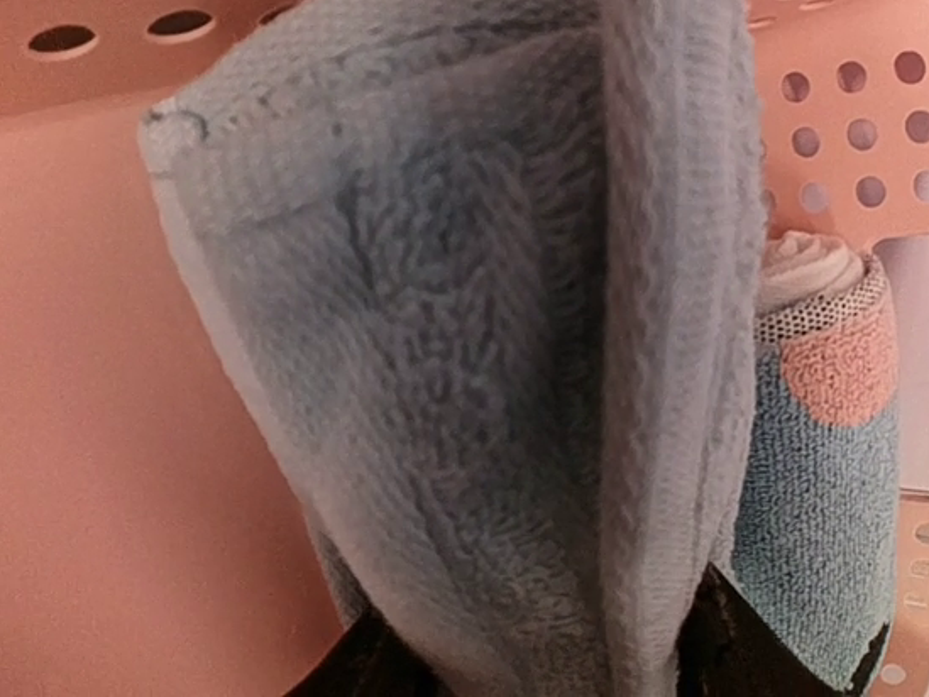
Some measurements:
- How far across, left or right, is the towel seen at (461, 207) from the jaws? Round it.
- 1 cm left
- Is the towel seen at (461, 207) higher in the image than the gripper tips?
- Yes
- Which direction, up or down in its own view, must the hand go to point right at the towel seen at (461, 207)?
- Up
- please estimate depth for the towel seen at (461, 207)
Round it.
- 5 cm
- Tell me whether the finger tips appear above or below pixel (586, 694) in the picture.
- Above
